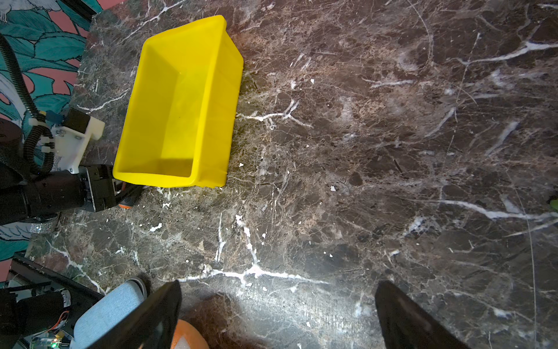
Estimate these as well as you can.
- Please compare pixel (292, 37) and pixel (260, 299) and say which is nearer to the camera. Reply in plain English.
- Pixel (260, 299) is nearer.
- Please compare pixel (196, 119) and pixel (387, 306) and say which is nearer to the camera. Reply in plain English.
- Pixel (387, 306) is nearer.
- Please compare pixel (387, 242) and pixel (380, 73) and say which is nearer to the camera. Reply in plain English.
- Pixel (387, 242) is nearer.
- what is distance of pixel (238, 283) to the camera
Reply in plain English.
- I'd estimate 0.283 m.
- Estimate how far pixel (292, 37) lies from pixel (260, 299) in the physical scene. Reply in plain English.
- About 0.380 m.
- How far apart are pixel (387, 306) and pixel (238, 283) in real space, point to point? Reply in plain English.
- Roughly 0.248 m in a straight line.
